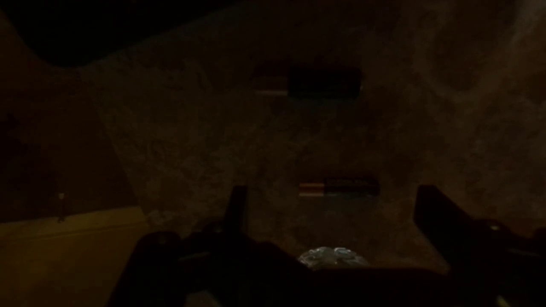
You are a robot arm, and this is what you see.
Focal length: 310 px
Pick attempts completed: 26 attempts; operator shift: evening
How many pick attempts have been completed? 26 attempts
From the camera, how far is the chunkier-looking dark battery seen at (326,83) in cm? 13.7
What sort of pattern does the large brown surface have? It has a blotchy, mottled pattern of lighter and darker brown.
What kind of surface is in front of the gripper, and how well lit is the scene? A mottled brown surface, very dimly lit
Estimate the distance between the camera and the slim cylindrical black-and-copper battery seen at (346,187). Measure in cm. 16.8
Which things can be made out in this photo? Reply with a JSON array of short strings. ["two batteries", "dark gripper fingers", "shiny clear or silvery object", "dark object at the top left", "mottled brown surface"]
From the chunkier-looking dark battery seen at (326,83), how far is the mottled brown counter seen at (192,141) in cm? 7.5
